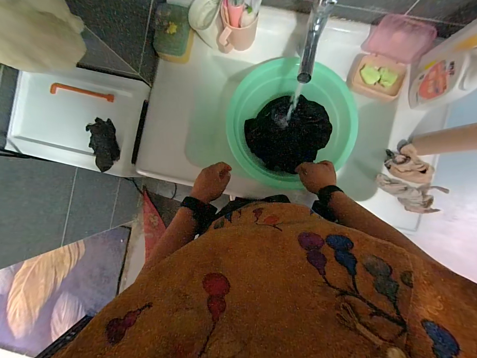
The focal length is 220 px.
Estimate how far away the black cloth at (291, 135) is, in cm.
65.1
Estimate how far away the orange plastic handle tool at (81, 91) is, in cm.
57.9
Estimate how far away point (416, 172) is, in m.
0.519
